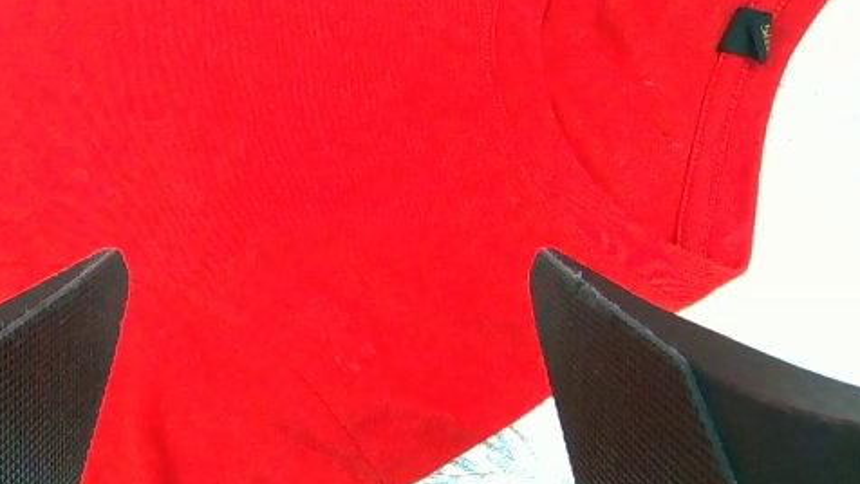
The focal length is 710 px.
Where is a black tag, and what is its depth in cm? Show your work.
Position in the image: (743, 33)
Edge pixels: (741, 57), (755, 9)
Apparent size = sqrt((755 - 741)^2 + (57 - 9)^2) = 50 px
Real size: about 1.7 cm
Depth = focal length * real size / apparent size = 710 * 1.7 / 50 = 24.1 cm
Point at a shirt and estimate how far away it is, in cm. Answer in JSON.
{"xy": [297, 8], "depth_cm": 28.0}
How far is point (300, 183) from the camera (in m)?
0.28
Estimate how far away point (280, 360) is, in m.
0.27
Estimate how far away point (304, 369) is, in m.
0.27
